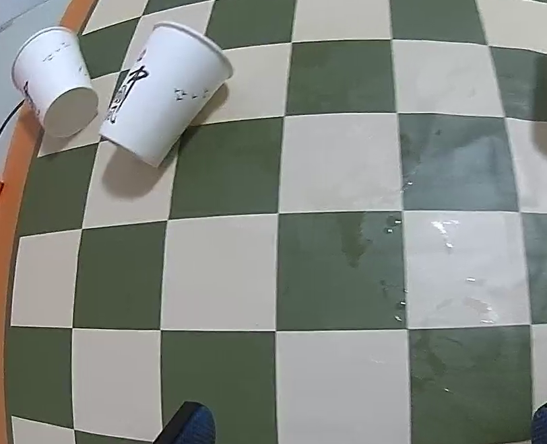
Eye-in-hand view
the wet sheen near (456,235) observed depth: 9.5in
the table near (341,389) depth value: 8.9in
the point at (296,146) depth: 11.2in
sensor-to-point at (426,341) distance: 8.9in
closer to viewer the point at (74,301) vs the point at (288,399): the point at (288,399)
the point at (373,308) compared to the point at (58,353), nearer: the point at (373,308)
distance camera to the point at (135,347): 10.4in
